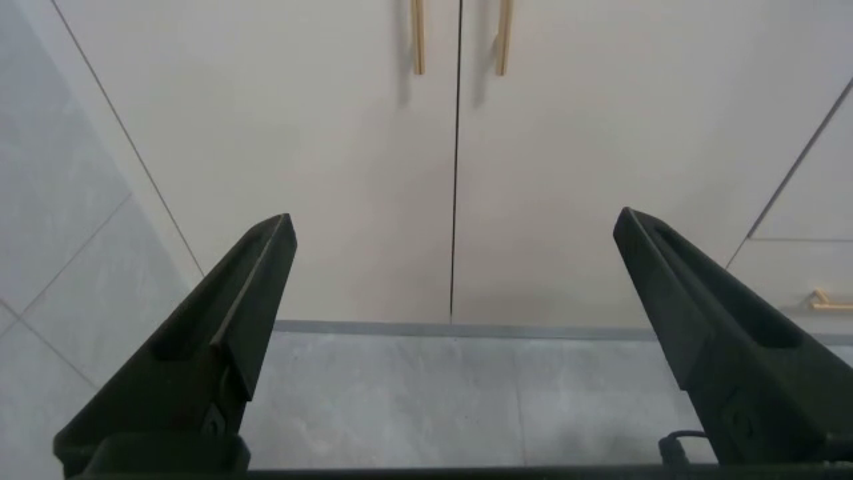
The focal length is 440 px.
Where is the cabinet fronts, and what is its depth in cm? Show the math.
Pixel: (600, 135)
Edge pixels: (460, 164), (792, 164)
Span in the image = 792 - 460 = 332 px
Actual span ~ 37.7 cm
Depth = focal length * actual span / span in the image = 440 * 37.7 / 332 = 50.0 cm
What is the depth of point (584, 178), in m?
0.517
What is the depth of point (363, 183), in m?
0.539
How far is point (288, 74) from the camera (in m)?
0.448
